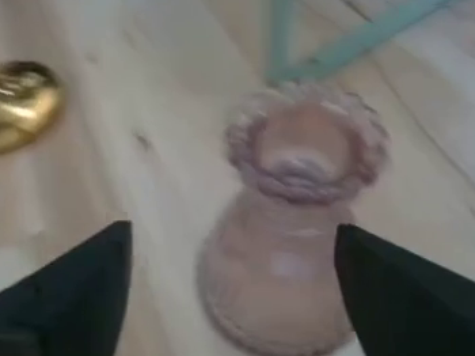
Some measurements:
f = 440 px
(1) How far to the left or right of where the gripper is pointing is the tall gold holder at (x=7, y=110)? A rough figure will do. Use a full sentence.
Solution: To line the gripper up with the tall gold holder at (x=7, y=110), it needs to move 11 cm left.
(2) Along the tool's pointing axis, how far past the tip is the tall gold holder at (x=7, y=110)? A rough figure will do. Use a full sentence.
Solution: Along the gripper's pointing direction, the tall gold holder at (x=7, y=110) lies ahead of the fingertips by 13 cm.
